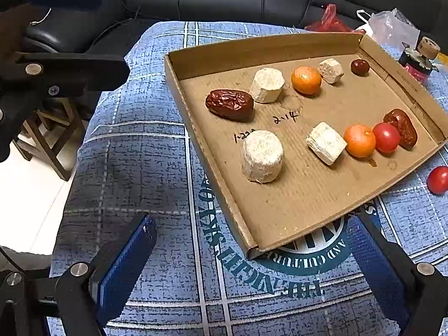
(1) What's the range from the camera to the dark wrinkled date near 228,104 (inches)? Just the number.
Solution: 9.1
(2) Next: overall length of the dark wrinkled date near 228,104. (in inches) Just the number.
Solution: 1.8
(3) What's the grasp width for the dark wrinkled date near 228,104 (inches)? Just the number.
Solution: 1.0
